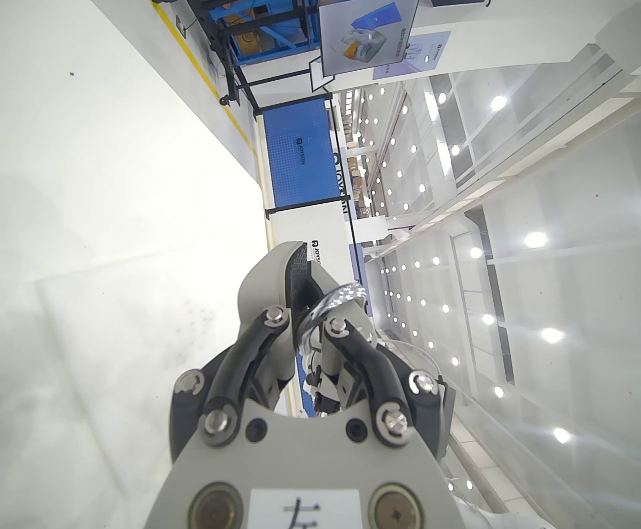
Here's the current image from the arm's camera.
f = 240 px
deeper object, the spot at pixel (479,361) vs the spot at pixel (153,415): The spot at pixel (479,361)
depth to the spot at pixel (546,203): 604 cm
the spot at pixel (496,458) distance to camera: 701 cm
